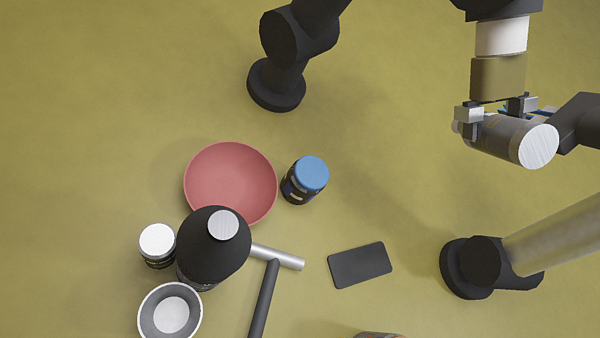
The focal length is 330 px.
In the comparison between the can seen at x=157, y=245 and the bottle seen at x=514, y=139, the closer to the camera is the bottle.
From the can seen at x=157, y=245 to the phone seen at x=359, y=264 it is 40.5 cm.
The camera sees the phone seen at x=359, y=264 at a depth of 68.5 cm.
The z-distance from the camera to pixel x=51, y=296 is 50.5 cm.
The 3D distance between the bottle seen at x=514, y=139 and pixel x=296, y=172 comes to 34.7 cm.
The distance from the camera to pixel x=185, y=294 comes out to 52.4 cm.
The distance separating pixel x=219, y=156 and pixel x=356, y=202 is roughly 32.3 cm.
